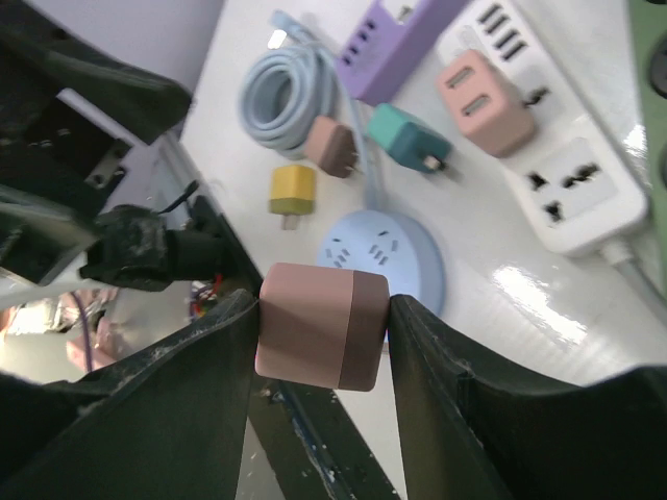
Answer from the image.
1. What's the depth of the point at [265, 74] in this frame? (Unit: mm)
393 millimeters.
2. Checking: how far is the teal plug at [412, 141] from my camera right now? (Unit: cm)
26.1 centimeters.
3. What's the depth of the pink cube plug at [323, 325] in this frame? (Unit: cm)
13.8 centimeters.
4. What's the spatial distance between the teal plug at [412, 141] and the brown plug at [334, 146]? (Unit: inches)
3.6 inches.
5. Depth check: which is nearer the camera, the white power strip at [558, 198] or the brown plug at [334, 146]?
The white power strip.
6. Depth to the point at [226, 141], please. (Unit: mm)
533 millimeters.
